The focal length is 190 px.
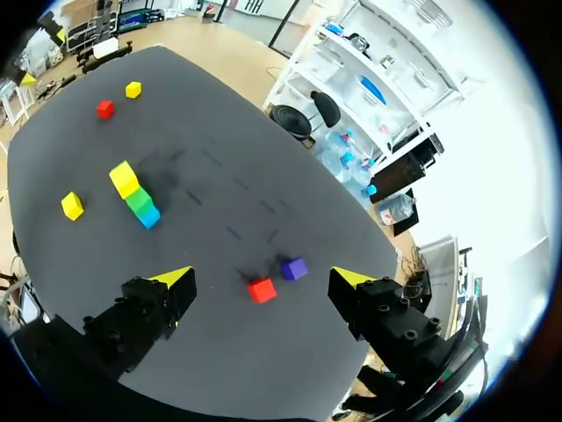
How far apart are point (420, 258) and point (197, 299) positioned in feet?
9.791

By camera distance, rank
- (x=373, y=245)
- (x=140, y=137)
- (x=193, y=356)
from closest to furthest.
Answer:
(x=193, y=356), (x=140, y=137), (x=373, y=245)

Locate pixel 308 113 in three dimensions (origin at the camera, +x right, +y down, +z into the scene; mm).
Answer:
(349, -788, 1450)

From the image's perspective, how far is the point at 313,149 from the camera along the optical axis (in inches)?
53.21

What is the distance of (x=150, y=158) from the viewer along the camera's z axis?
28.6cm

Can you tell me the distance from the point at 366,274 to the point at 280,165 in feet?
1.136

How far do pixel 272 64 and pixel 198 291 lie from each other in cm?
295.0

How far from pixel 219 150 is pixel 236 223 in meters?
0.153

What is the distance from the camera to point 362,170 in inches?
47.86

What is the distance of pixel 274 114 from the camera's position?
109.9 cm

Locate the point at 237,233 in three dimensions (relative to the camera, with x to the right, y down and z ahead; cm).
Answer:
(-5.2, 4.9, 30.9)

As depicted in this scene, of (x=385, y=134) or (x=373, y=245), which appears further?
(x=385, y=134)

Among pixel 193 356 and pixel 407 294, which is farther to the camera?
pixel 407 294

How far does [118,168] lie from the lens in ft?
0.574

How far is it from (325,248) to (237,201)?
206 millimetres

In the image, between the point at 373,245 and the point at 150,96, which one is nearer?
the point at 150,96

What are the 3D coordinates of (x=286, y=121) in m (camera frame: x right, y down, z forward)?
(0.121, -0.546, 1.136)

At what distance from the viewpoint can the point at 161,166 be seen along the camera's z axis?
29.1cm

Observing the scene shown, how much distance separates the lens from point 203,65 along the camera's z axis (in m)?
1.586

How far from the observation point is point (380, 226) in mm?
1709

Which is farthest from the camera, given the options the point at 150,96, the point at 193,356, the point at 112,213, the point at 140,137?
the point at 150,96

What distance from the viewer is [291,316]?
28.8 cm

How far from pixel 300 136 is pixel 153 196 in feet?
3.432
